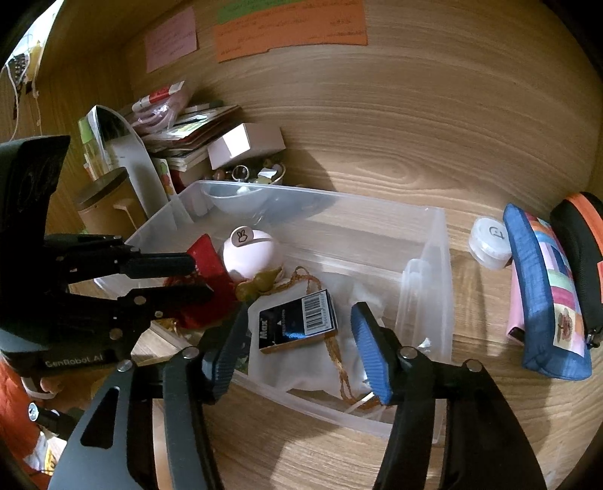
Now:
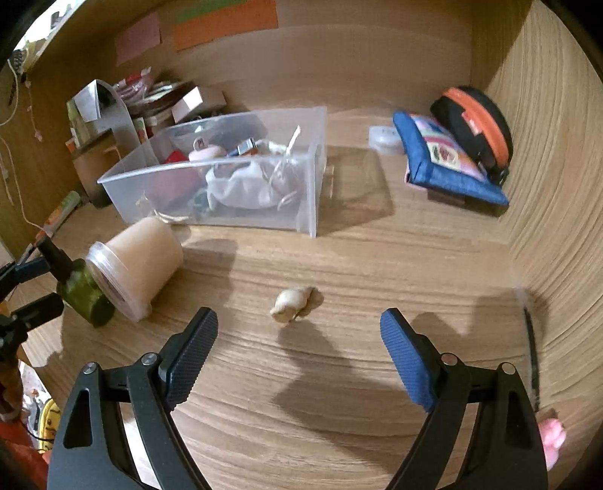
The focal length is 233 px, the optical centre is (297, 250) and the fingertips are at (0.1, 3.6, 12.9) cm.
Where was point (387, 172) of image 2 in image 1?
[488, 302]
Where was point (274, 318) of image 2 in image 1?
out of view
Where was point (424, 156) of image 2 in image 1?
[548, 335]
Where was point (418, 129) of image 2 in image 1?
[544, 265]
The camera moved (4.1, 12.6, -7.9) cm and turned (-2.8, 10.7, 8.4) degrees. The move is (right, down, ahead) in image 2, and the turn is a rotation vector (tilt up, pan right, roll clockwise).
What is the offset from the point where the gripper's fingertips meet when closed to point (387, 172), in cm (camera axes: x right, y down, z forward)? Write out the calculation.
Same point in image 1: (488, 302)
Lens distortion: too large to triangulate
Depth ≈ 28.1 cm
Right of the camera ≈ 11.9 cm
Down from the camera ≈ -10.4 cm
Offset = (right, down, depth) − fingertips = (11.9, -10.4, 28.1) − (0.1, 3.6, 12.9) = (11.8, -14.0, 15.2) cm
Is that point where the fingertips would close? no
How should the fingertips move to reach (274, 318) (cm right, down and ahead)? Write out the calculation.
Same point in image 1: out of view, so can't triangulate
Depth ≈ 14.5 cm
Right of the camera = (x − centre x) × depth ÷ focal length = (274 − 297) × 14.5 ÷ 233 = -1.4 cm
Down from the camera = (y − centre y) × depth ÷ focal length = (318 − 250) × 14.5 ÷ 233 = 4.2 cm
Offset = (right, down, depth) − fingertips = (-1.4, 4.2, 14.5) − (0.1, 3.6, 12.9) = (-1.5, 0.6, 1.6) cm
Is that point where the fingertips would close? maybe
